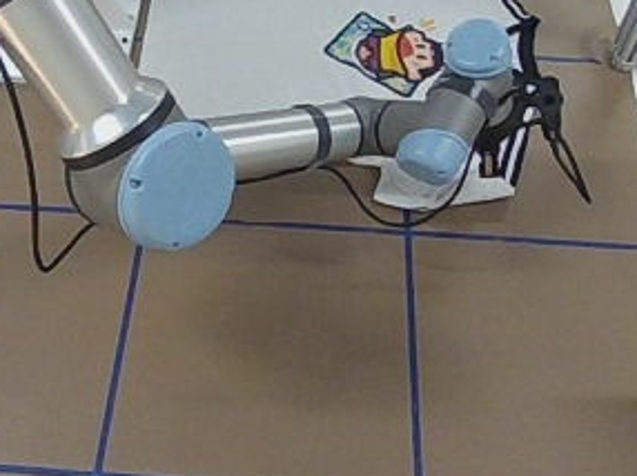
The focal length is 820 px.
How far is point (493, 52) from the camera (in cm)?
94.7
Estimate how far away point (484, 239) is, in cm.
123.1
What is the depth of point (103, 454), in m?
1.038
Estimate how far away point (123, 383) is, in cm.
109.8
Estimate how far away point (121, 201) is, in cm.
70.5
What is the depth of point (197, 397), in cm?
108.4
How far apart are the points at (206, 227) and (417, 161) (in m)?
0.319
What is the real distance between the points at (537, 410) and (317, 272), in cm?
35.3
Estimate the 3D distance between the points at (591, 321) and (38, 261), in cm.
79.1
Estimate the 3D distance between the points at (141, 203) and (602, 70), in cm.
106.2
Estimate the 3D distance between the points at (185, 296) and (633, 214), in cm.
69.4
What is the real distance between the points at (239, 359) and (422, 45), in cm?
70.4
